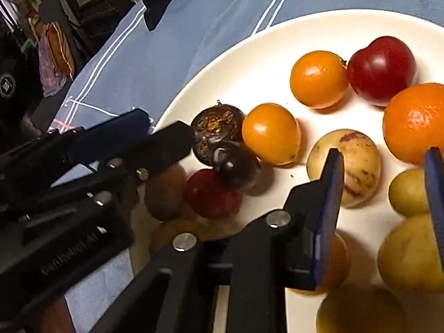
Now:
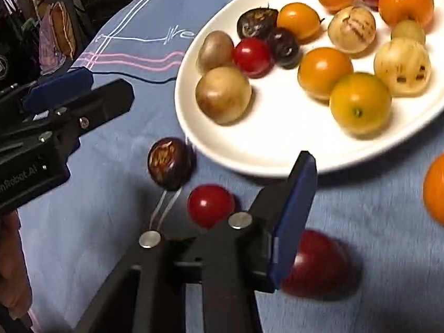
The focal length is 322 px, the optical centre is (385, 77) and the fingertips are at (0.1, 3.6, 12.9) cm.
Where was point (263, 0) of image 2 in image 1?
[225, 82]
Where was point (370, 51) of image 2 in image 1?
[371, 203]
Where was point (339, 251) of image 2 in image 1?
out of view
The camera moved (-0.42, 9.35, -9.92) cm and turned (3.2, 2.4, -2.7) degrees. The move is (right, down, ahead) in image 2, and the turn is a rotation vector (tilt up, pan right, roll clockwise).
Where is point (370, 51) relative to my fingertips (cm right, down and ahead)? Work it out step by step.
In image 1: (371, 203)
Lens distortion: small
Without the rotation = (371, 203) rotated by (-3.2, -2.4, 2.7) degrees = (350, 224)
Parallax in y = 224 - 51 = 173 px
Pixels from centre = 224 - 77 = 147 px
Depth = (focal length * move down - pixels from centre * move ahead) / parallax = (322 * 9.35 - 147 * (-9.92)) / 173 = (3010.7 - (-1458.24)) / 173 = 4468.94 / 173 = 25.8 cm
Right of the camera = (x - centre x) * depth / focal length = (370 - 385) * 25.8 / 322 = -1.2 cm
Down from the camera = (y - centre y) * depth / focal length = (51 - 77) * 25.8 / 322 = -2.1 cm
From the fingertips = (right, down, depth) - fingertips = (-1.2, -2.1, 25.8) - (0.1, 3.6, 12.9) = (-1.3, -5.7, 12.9) cm
Between the fingers? no
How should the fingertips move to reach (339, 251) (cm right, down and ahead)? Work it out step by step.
In image 1: out of view, so can't triangulate
Depth by eye ≈ 13.8 cm
Right of the camera ≈ -2.2 cm
Down from the camera ≈ 8.4 cm
From the fingertips = (right, down, depth) - fingertips = (-2.2, 8.4, 13.8) - (0.1, 3.6, 12.9) = (-2.3, 4.8, 0.9) cm
Between the fingers? no
